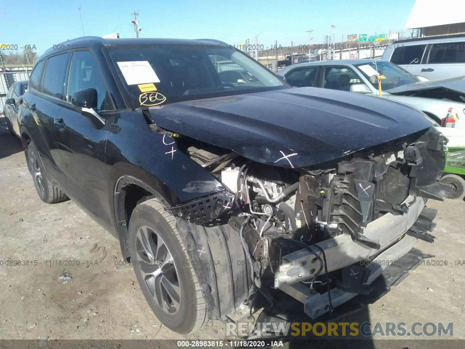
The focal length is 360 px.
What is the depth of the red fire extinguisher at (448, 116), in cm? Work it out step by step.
Edges: (449, 107), (449, 127)
Real span ≈ 26.1 cm
Span in pixels = 127 - 107 = 20 px
Distance = focal length · real span / span in pixels = 360 · 26.1 / 20 = 469.8 cm
